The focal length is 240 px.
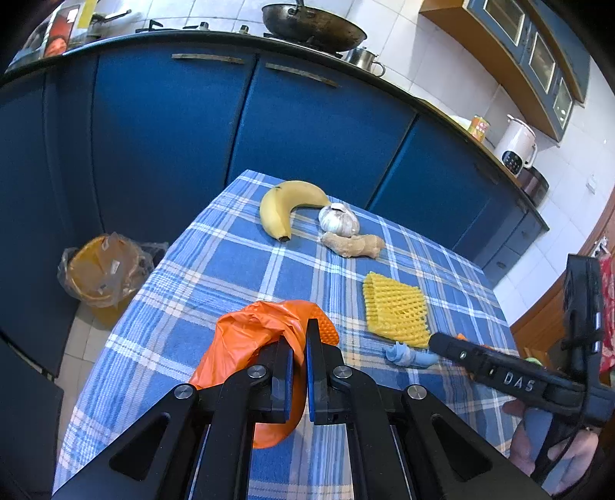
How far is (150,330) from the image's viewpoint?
0.144 m

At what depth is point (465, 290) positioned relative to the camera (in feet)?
1.104

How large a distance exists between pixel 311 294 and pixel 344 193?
1.405 feet

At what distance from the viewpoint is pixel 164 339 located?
14.5 cm

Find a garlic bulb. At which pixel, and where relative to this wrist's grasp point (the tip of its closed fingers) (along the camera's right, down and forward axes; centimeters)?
(338, 221), offset (4.6, -8.6, 16.2)

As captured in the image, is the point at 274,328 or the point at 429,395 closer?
the point at 429,395

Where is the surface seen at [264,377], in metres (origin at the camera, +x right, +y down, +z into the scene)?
(-0.013, 0.040, 0.076)

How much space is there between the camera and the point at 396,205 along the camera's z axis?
63.0 centimetres

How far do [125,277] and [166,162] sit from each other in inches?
11.83

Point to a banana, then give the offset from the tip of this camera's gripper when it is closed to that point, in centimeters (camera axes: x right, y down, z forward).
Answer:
[285, 208], offset (-2.0, -9.9, 14.4)

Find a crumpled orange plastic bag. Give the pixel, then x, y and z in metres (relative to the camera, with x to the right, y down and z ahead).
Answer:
(246,339), at (-0.025, 0.034, 0.100)

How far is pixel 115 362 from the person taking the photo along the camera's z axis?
11.5cm

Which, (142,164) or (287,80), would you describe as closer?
(287,80)

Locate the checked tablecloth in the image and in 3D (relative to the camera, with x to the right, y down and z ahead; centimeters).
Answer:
(231, 269), at (-6.6, 0.6, 21.5)

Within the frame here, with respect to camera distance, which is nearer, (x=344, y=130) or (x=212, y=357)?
(x=212, y=357)

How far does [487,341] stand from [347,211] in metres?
0.292

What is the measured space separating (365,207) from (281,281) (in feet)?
1.568

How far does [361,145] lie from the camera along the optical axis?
1.617 feet

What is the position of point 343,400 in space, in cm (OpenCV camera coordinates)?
(1.4, 4.6, 6.9)

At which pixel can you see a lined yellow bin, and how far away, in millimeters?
(100, 269), 436 millimeters

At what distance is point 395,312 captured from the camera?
0.716 feet

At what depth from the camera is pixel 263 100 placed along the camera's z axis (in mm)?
393
